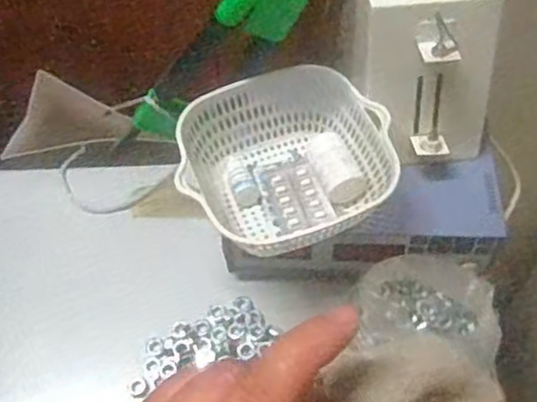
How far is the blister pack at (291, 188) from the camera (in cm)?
62.0
